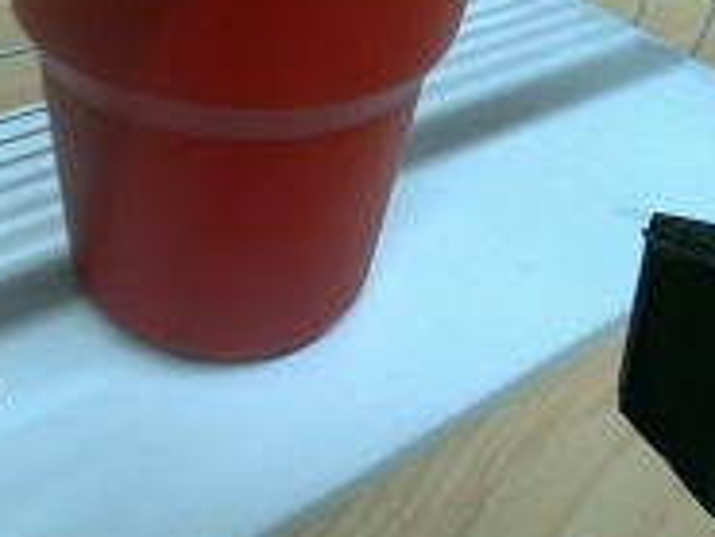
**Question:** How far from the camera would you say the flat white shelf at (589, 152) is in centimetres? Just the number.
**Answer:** 27.1

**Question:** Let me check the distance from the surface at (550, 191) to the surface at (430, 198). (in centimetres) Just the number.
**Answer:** 3.7

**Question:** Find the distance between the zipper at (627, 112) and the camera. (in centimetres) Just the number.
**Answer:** not in the image

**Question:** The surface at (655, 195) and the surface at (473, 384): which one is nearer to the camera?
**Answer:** surface at (473, 384)

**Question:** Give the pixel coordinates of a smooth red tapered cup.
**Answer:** (241, 71)

